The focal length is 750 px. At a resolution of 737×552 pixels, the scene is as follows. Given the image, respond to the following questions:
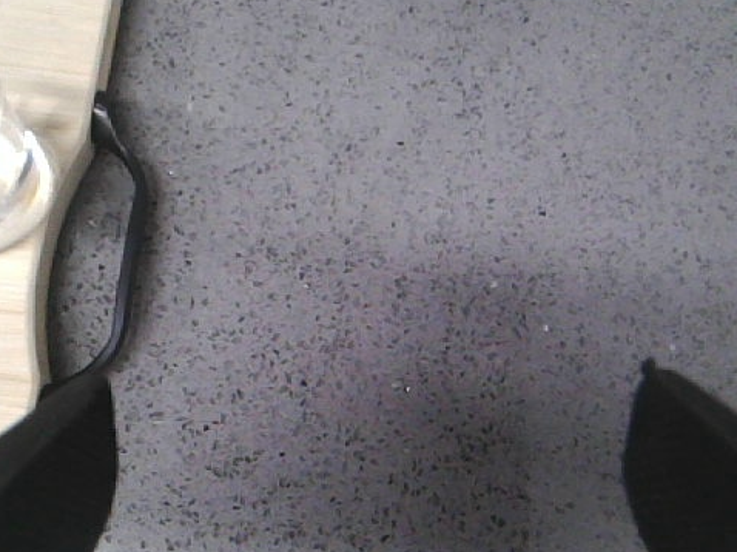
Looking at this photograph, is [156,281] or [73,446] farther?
[156,281]

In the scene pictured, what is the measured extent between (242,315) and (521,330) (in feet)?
0.325

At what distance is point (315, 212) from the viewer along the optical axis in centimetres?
27.2

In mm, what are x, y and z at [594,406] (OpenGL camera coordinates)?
(80, -46, -269)

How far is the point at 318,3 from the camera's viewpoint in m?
0.294

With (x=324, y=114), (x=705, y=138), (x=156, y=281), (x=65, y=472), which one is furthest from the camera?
(x=705, y=138)

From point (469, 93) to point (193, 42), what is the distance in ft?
0.354

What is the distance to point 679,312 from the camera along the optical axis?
0.283m

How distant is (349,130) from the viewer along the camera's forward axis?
11.12 inches

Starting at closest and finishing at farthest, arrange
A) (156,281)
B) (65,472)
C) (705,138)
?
1. (65,472)
2. (156,281)
3. (705,138)

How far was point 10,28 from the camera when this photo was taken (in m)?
0.254

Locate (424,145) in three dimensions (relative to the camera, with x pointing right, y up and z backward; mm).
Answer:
(22, 50, -285)

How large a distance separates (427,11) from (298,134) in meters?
0.078

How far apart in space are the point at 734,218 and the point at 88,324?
0.243 m

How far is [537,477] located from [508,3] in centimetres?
18.7

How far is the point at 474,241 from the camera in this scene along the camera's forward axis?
278 millimetres

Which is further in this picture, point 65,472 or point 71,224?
point 71,224

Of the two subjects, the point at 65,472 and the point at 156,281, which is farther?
the point at 156,281

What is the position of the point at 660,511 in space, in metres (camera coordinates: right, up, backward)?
(0.041, -0.033, -0.109)

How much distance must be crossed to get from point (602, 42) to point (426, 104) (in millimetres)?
83

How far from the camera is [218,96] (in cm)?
27.8

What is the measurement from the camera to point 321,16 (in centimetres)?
29.3

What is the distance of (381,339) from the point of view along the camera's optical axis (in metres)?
0.265
